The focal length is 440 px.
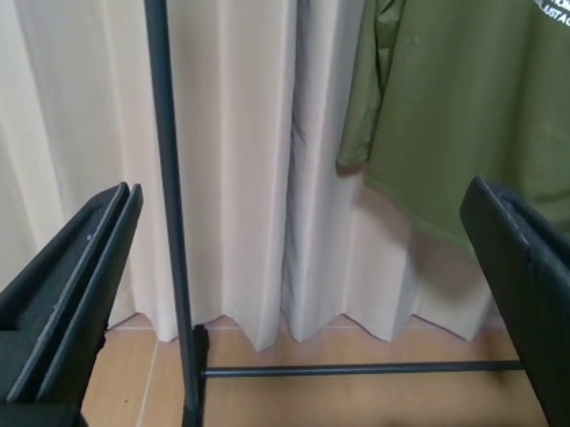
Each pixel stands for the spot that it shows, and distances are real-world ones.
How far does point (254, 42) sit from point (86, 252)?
568mm

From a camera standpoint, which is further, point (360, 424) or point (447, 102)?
point (360, 424)

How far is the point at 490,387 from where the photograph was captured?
0.910 meters

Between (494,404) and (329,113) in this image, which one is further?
(494,404)

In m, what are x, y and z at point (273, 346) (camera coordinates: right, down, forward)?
(-0.028, 0.287, 0.958)

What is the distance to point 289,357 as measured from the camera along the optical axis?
3.081 feet

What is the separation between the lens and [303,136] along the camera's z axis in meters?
0.694

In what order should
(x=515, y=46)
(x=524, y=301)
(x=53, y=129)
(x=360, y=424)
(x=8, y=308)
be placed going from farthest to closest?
1. (x=360, y=424)
2. (x=53, y=129)
3. (x=515, y=46)
4. (x=524, y=301)
5. (x=8, y=308)

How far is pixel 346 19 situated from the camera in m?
0.600

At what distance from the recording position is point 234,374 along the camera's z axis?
90.0 centimetres

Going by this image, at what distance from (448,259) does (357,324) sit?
0.862 feet

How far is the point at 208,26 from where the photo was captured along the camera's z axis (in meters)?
0.647

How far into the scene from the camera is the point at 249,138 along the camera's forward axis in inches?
28.01

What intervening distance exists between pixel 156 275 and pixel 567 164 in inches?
26.82

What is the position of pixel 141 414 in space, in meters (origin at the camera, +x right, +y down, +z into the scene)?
(-0.276, 0.384, 0.831)

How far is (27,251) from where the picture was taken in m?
0.874

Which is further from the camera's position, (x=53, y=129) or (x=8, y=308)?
(x=53, y=129)

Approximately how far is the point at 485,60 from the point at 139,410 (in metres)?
0.819

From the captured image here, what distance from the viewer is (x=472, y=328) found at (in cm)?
94.5

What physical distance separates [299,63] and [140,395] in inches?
27.15

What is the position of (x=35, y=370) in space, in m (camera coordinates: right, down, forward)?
(-0.051, 0.032, 0.088)

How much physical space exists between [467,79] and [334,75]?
18.0cm

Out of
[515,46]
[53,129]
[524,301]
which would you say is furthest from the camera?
[53,129]
